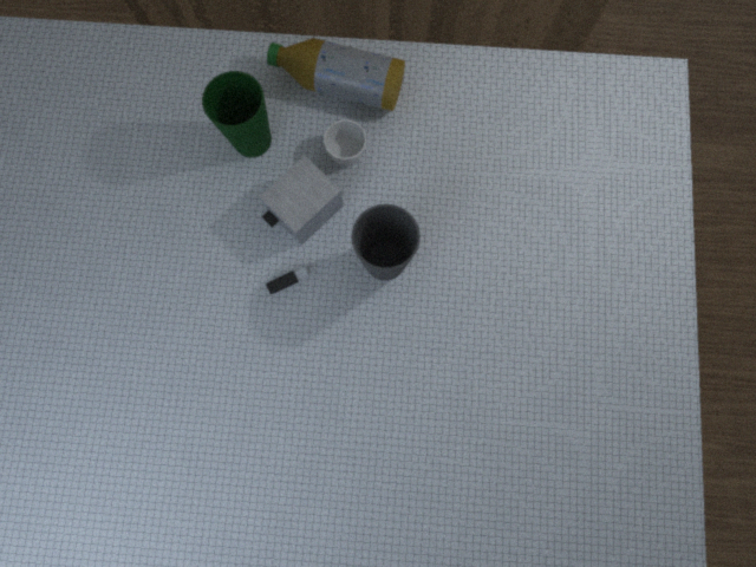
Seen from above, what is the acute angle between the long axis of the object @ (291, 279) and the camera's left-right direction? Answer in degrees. 26 deg
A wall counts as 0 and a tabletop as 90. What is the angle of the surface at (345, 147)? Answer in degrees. 90 deg
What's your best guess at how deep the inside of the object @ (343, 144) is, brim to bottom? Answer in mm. 32 mm
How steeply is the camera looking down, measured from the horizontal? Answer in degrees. 78 deg
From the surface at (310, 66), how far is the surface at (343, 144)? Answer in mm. 108 mm
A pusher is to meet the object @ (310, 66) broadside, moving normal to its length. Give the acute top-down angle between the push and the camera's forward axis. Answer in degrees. 16 deg
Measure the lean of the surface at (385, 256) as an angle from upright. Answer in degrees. 90 deg
